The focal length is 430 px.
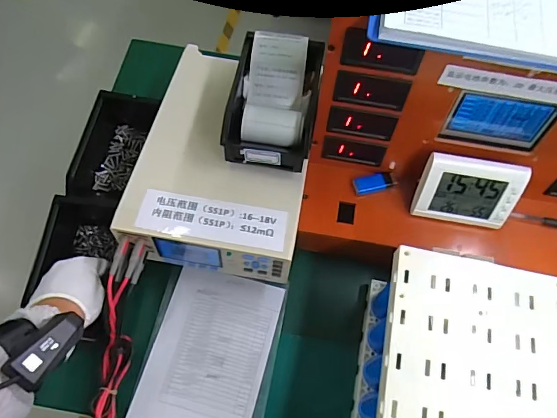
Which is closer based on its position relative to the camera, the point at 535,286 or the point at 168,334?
the point at 535,286

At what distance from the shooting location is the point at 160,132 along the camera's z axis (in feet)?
1.86

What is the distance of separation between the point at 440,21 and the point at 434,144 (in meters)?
0.17

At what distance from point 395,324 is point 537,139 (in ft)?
0.88

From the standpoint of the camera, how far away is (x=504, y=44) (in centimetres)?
36.3

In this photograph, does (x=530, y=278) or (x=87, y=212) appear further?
(x=87, y=212)

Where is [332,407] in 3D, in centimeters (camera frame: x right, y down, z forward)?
(6.9, 25.3, 54.3)

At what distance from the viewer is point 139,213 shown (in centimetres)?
50.0

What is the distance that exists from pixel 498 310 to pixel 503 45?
25.2cm

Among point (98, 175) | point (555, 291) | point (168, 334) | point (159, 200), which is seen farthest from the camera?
point (98, 175)

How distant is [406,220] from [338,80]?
0.685 ft

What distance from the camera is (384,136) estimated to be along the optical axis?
0.52 meters

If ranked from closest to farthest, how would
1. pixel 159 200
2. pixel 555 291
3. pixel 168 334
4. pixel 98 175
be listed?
pixel 555 291 → pixel 159 200 → pixel 168 334 → pixel 98 175

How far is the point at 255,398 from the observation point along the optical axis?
1.772ft

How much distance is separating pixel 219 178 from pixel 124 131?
243 millimetres

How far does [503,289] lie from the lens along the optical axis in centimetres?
43.8

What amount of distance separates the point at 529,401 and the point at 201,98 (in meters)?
0.53

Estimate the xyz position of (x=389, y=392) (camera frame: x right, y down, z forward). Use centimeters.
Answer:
(10.3, 17.1, 39.7)

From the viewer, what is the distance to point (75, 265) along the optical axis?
0.51 meters

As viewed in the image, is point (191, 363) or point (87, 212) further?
point (87, 212)

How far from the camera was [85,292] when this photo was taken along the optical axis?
0.50 m

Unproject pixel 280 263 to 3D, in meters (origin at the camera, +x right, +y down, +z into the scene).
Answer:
(0.002, 0.064, 0.502)

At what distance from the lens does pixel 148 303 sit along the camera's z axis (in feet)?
1.93
